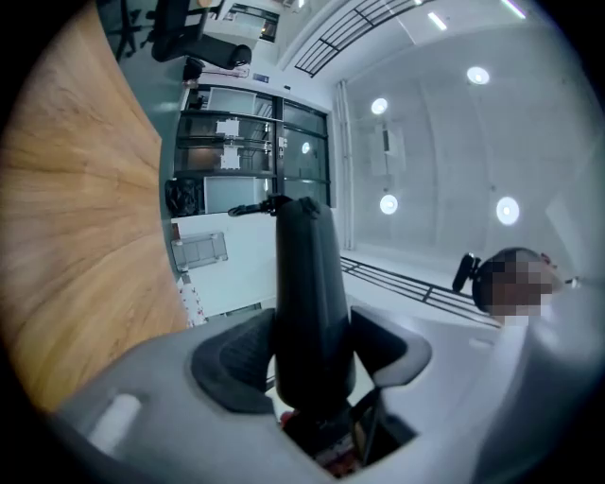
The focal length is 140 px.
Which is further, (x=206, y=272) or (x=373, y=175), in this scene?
(x=373, y=175)

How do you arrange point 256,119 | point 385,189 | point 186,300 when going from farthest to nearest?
point 385,189 → point 256,119 → point 186,300

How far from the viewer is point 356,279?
2.06 metres

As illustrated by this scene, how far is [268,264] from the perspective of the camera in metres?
3.27

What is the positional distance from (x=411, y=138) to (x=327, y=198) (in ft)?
9.36

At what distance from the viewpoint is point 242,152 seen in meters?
2.78

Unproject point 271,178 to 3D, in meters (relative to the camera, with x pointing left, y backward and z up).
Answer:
(0.925, -3.326, 1.527)

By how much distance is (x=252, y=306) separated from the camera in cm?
341.9

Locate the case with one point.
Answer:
(309, 303)

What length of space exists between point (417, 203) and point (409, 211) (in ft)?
0.86

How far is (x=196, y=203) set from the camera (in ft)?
7.77

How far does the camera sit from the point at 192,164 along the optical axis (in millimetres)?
2258

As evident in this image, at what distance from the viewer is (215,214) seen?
2.54 meters

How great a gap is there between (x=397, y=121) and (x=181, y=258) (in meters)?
5.71

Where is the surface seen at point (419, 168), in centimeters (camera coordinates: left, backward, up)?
(-262.1, -269.1, 168.7)

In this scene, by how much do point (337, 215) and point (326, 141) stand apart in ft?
7.83

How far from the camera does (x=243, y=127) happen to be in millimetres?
2630

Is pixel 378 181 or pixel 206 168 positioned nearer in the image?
pixel 206 168
